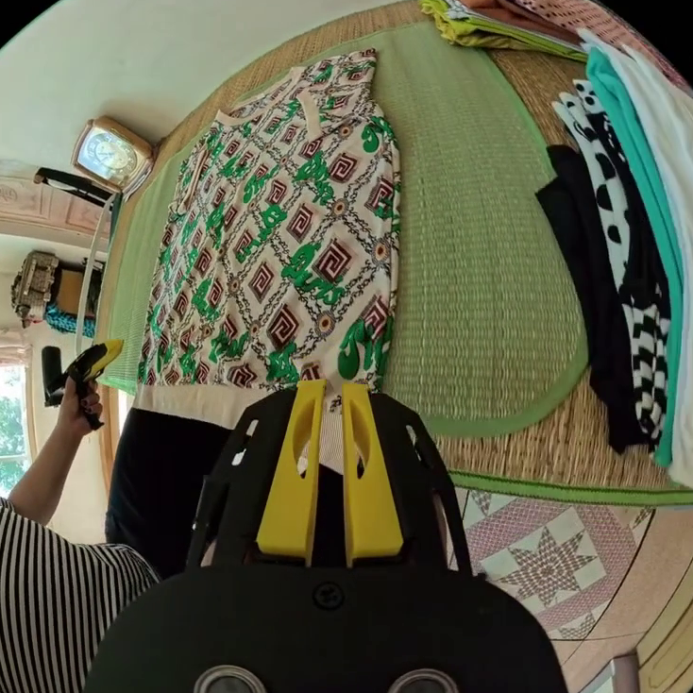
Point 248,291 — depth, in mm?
314 mm
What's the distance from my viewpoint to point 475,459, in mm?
174 mm
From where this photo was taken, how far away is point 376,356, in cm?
21.7 cm
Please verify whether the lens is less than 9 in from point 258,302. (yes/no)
No
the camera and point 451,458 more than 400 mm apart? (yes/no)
No
